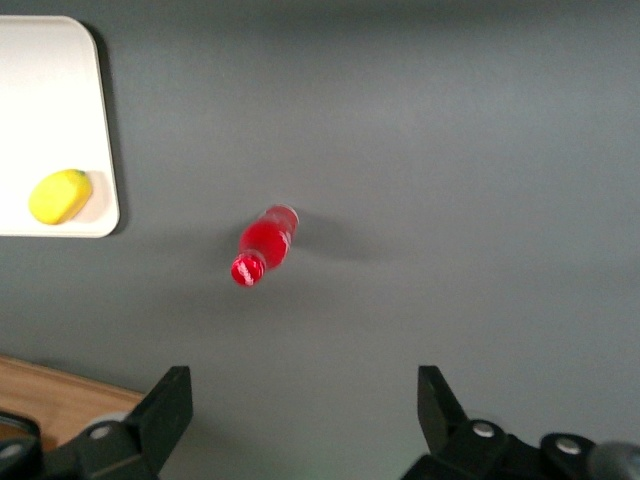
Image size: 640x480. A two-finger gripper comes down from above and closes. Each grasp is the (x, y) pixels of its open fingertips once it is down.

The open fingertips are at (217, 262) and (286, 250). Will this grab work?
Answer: Yes

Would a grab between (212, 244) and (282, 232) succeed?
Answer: No

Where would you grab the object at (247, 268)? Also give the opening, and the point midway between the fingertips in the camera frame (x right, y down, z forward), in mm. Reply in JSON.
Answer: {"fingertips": [[234, 240], [279, 269]], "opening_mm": 49, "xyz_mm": [-63, 14, 359]}

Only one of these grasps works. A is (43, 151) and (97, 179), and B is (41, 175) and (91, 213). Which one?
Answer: B

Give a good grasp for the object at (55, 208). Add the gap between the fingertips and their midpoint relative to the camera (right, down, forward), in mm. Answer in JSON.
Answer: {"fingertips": [[37, 175], [95, 214]], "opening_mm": 84, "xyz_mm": [-330, -59, 489]}

